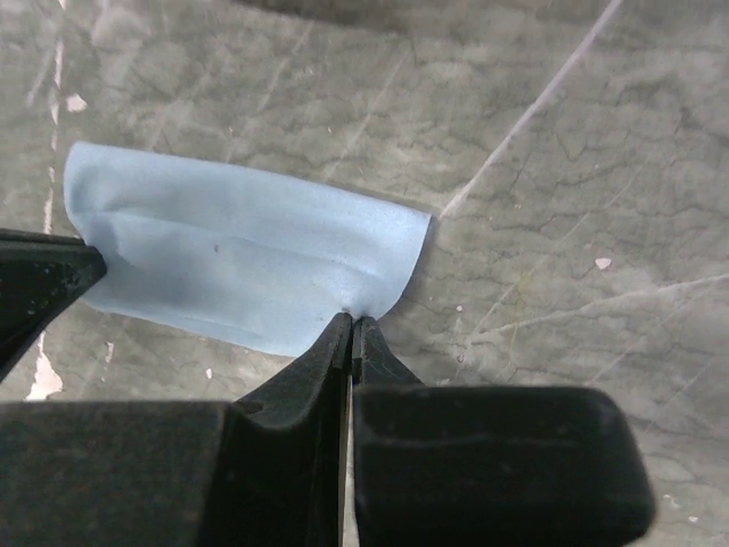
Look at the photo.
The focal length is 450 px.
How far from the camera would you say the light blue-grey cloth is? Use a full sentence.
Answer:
The distance from the camera to the light blue-grey cloth comes out to 0.162 m.
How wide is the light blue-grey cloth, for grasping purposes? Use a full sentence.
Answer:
The real width of the light blue-grey cloth is roughly 0.068 m.
